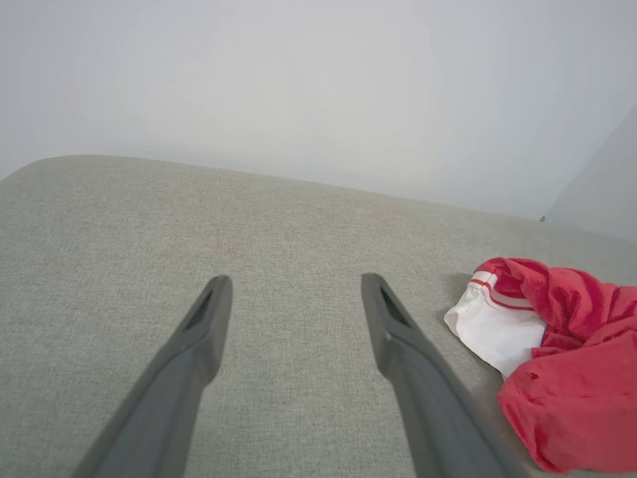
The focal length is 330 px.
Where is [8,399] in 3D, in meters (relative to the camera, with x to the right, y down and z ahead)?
(-0.188, 0.098, 0.183)

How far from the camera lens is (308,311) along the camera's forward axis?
0.27m

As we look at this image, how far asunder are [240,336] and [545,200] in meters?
0.81

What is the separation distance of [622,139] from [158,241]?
3.018ft

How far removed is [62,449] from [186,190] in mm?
258

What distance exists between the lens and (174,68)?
0.47 metres

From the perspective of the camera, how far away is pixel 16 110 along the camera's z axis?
47.2 cm

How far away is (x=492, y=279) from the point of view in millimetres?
305

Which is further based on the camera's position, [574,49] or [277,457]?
[574,49]

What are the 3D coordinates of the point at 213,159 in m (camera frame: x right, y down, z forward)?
(-0.191, -0.144, 0.579)

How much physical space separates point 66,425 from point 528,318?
0.36m

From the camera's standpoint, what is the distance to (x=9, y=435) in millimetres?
172

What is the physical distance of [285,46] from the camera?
1.550 ft

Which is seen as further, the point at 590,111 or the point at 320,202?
the point at 590,111

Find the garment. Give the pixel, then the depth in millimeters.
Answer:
(608, 371), 238 millimeters

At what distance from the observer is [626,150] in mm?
710

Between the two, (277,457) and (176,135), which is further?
(176,135)

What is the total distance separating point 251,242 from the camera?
0.32 metres
